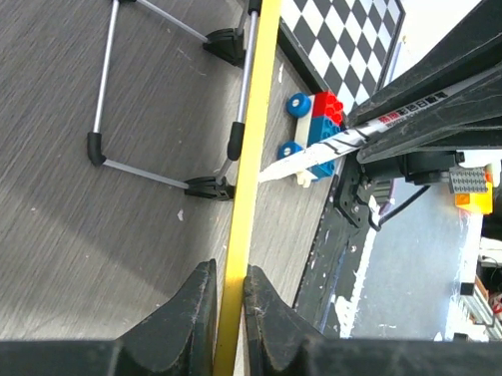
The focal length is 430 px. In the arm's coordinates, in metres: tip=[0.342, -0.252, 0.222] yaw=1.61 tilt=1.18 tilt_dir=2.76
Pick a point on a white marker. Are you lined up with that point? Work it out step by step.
White marker: pixel (340, 145)
Where the gripper would land if lowered vertically: (23, 274)
Error right in the image ~ 0.064 m
Error up in the image ~ 0.058 m
Image right, in the arm's axes = (cos(yaw), sin(yaw)) = (cos(1.61), sin(1.61)) = (-0.039, 0.999)
Image up, in the arm's axes = (-sin(yaw), cos(yaw)) = (-0.999, -0.039)
Move = error right * image right + error up * image up = 0.064 * (-0.039, 0.999) + 0.058 * (-0.999, -0.039) = (-0.060, 0.062) m
New position = tip + move = (0.342, -0.252) + (-0.060, 0.062) = (0.282, -0.190) m
Length of the move = sqrt((-0.060)**2 + 0.062**2) = 0.086 m
Lined up (within 0.02 m)? 0.086 >= 0.02, so no
